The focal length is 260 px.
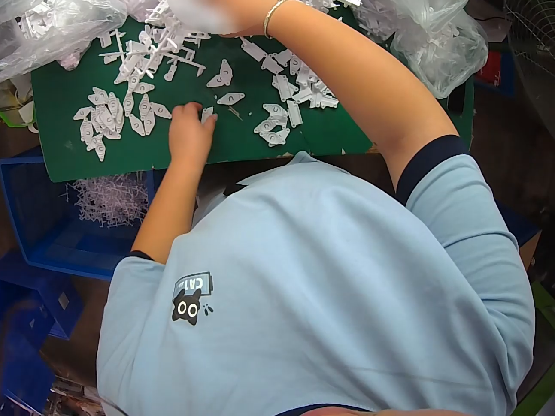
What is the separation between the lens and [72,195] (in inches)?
47.69

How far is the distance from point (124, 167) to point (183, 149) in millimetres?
209

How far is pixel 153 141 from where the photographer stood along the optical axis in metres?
0.497

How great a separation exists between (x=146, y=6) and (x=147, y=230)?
0.394 m

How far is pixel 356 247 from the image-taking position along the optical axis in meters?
0.200

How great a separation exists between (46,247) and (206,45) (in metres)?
1.267

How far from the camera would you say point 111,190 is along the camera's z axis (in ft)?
3.087

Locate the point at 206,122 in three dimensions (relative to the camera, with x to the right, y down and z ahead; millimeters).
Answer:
(-126, -154, 447)

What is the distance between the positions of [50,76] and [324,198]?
0.637 m

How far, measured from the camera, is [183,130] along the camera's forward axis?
41.1 cm

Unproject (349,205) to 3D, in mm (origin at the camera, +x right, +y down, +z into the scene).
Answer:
(62, -2, 222)

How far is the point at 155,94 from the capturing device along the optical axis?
1.487 ft

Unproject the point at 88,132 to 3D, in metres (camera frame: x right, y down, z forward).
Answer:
(-0.407, -0.163, 0.449)

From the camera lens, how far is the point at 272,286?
205 millimetres

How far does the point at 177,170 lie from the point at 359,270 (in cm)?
32.4

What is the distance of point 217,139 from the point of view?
1.740ft

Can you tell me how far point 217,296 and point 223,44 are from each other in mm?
455

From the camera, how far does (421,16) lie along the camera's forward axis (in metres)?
0.312
